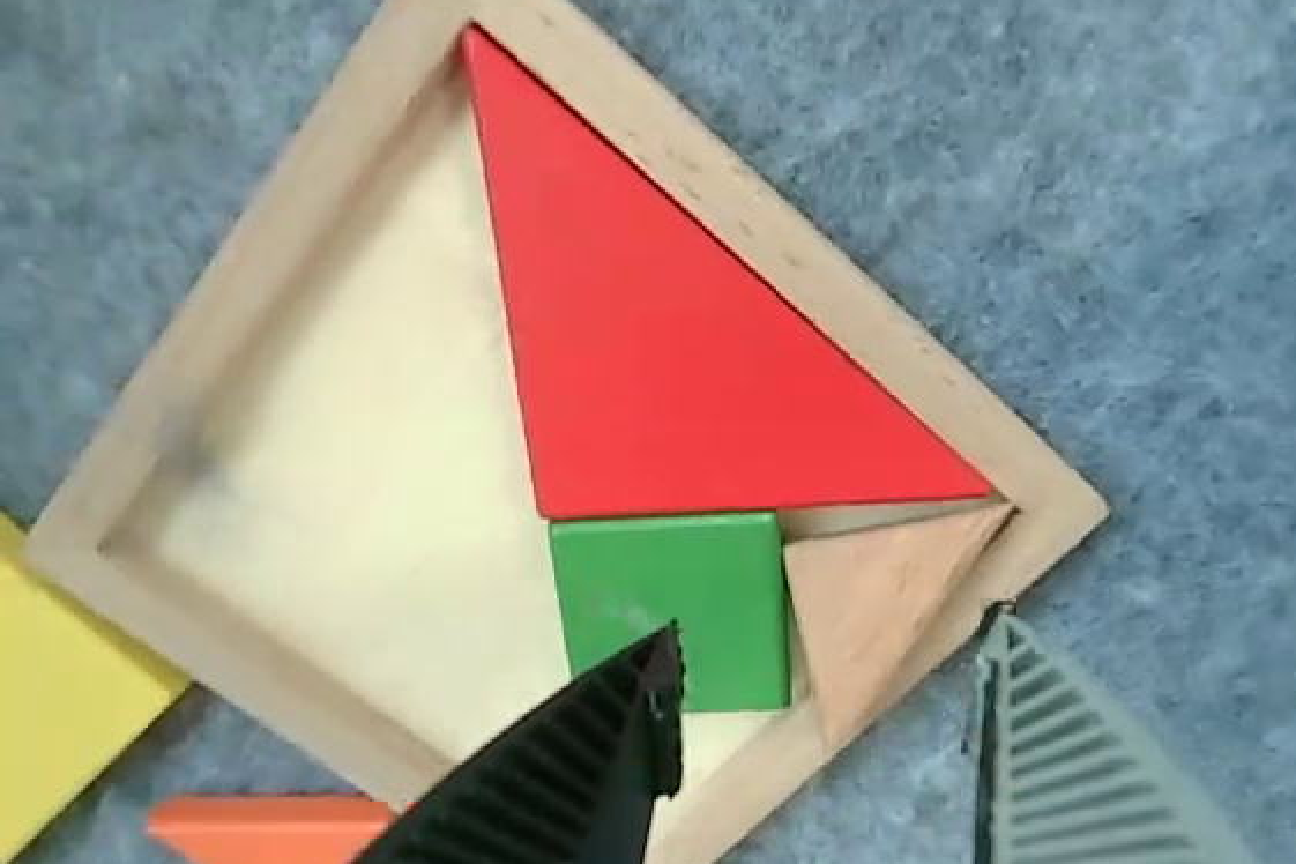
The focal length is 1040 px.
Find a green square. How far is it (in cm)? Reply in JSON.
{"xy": [684, 599], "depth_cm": 16.3}
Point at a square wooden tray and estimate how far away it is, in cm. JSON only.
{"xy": [763, 248], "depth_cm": 14.2}
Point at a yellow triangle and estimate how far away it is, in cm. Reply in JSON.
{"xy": [58, 703], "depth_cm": 17.7}
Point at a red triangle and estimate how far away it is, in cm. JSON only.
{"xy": [671, 345], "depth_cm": 14.7}
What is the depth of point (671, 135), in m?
0.137
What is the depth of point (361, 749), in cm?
18.0
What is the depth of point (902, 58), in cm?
14.0
